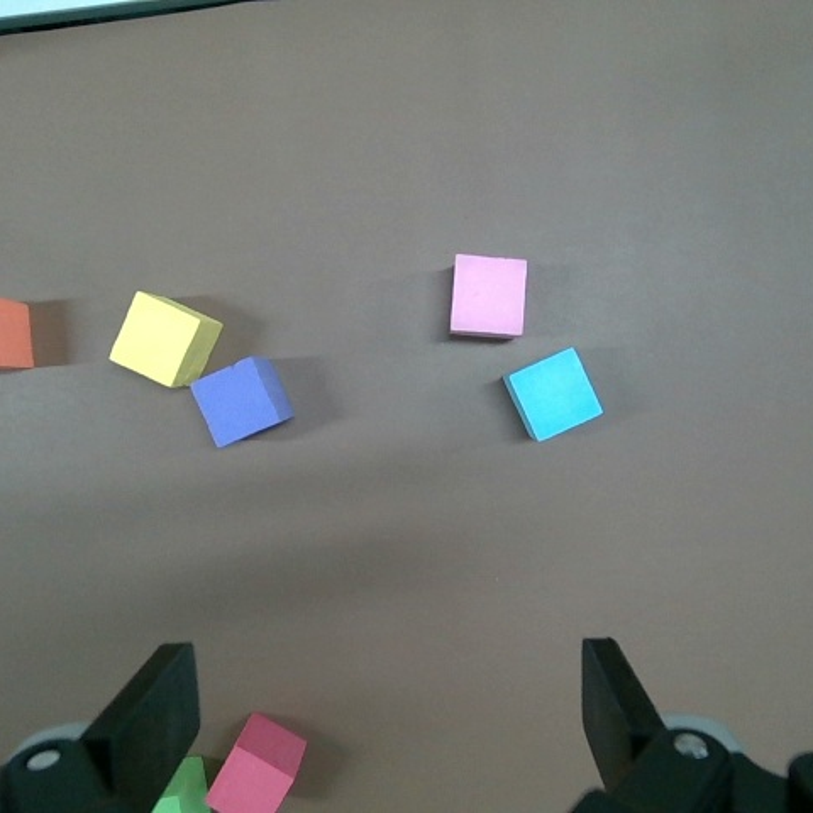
**Question:** Counting objects from the left edge of the photo, would the blue block near (553, 393) be counted before the sharp-edged yellow cube near (165, 342)?
**Answer:** no

**Question:** To avoid crossing, the arm entering from the image's left edge should take which object, the sharp-edged yellow cube near (165, 342) or the pink block near (488, 283)?
**Answer:** the sharp-edged yellow cube

**Question:** Pushed sideways the short way to the frame's border, which border does the blue block near (553, 393) hit, left or right?
**Answer:** right

